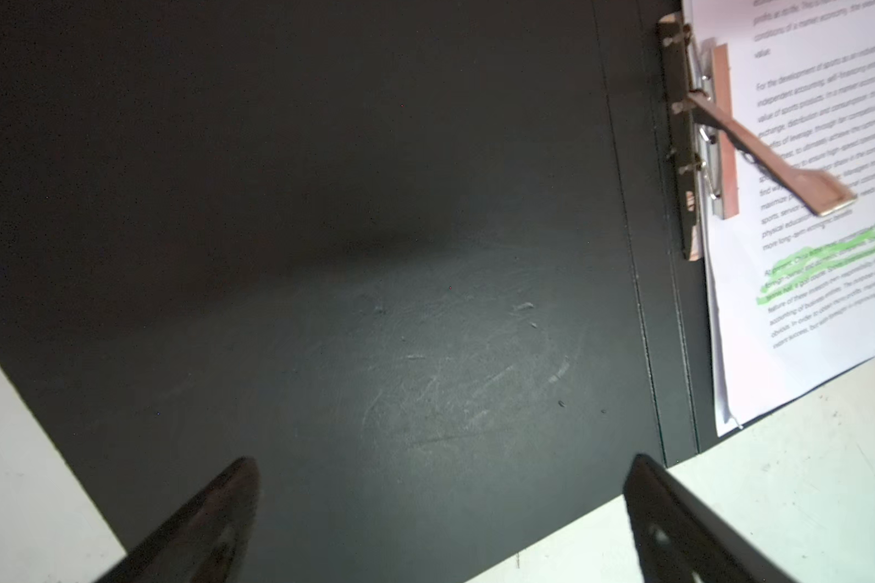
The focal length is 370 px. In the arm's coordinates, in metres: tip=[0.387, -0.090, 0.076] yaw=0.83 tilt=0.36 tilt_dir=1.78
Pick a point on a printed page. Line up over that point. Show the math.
Printed page: pixel (838, 27)
Spot straight below the gripper: (400, 375)
Gap right in the image ≈ 0.207 m
Gap up in the image ≈ 0.142 m
Image right, in the arm's axes = (cos(yaw), sin(yaw)) = (cos(0.83), sin(0.83)) = (0.675, 0.738)
Image up, in the arm's axes = (-sin(yaw), cos(yaw)) = (-0.738, 0.675)
Move = gap right * image right + gap up * image up = 0.207 * (0.675, 0.738) + 0.142 * (-0.738, 0.675) = (0.035, 0.249) m
Goal = tip + move = (0.387, -0.090) + (0.035, 0.249) = (0.422, 0.159) m
Length of the move = sqrt(0.035^2 + 0.249^2) = 0.251 m
Lined up before the move (within 0.02 m)? 0.251 >= 0.02, so no
